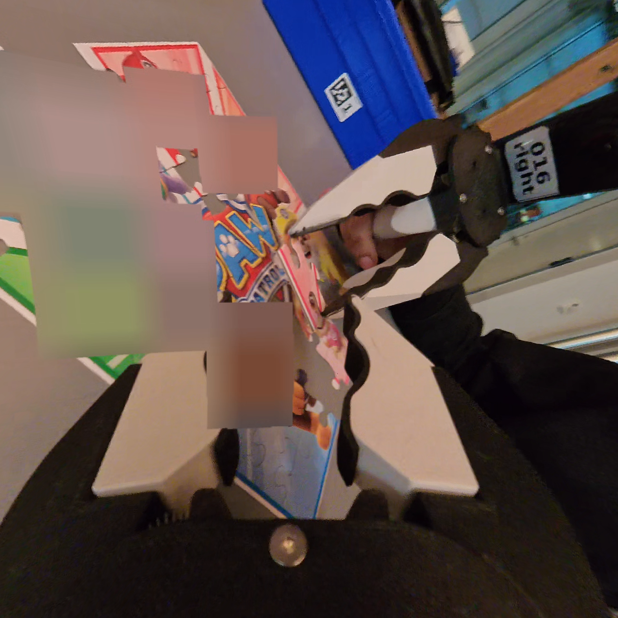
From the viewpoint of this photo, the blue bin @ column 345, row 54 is 382 mm away.
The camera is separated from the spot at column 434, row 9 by 1396 mm.
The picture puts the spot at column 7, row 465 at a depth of 88 mm.
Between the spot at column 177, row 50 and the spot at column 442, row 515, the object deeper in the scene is the spot at column 177, row 50.
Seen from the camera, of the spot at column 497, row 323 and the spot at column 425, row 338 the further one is the spot at column 497, row 323.
